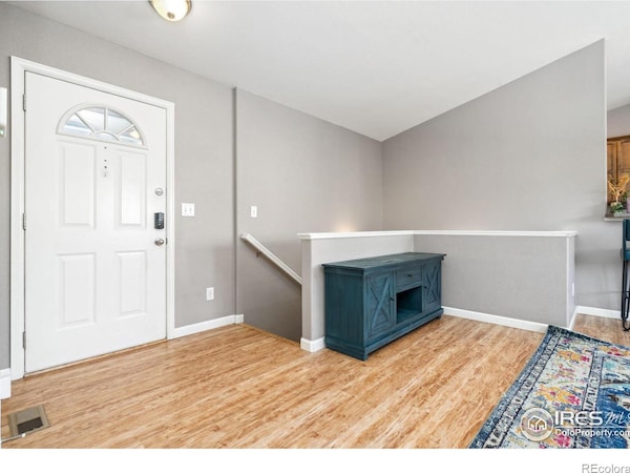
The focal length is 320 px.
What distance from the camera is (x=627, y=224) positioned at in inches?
120

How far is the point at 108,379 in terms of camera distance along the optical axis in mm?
2080

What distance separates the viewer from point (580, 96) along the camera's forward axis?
3550 millimetres

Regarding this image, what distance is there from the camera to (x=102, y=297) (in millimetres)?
2432

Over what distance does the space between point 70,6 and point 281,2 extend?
142 centimetres

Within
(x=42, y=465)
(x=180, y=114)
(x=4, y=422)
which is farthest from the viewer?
(x=180, y=114)

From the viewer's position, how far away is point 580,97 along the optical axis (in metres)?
3.55

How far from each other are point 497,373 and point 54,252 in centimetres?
318

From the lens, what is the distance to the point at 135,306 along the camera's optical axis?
2613 mm

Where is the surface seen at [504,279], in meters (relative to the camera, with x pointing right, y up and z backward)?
(1.92, -0.43, -3.24)

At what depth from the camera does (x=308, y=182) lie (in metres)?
4.02

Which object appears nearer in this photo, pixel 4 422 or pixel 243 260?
pixel 4 422

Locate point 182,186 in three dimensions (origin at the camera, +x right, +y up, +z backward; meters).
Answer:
(-1.19, 0.45, -2.85)

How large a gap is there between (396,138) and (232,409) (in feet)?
14.8

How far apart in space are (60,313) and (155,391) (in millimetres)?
973

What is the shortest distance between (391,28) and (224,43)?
4.70ft

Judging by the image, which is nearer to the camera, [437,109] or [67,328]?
[67,328]

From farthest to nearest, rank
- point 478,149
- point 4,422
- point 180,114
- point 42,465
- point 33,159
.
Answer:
point 478,149 > point 180,114 > point 33,159 > point 4,422 > point 42,465

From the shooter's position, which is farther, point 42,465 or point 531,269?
point 531,269

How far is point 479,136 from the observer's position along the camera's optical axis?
4222 mm

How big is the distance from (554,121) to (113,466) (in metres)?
4.81

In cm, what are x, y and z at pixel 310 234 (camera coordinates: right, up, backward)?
(-4, 1, -252)

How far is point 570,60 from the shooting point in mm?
3593
